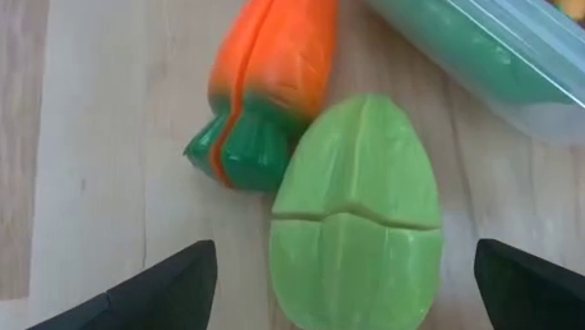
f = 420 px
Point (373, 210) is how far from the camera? The depth is 11.5 cm.
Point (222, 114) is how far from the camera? The depth is 13.4 cm.
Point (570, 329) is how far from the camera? The depth is 7.0 cm.
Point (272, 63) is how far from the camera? The depth is 13.1 cm.
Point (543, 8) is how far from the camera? The depth is 9.4 cm.
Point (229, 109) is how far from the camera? The depth is 13.3 cm.
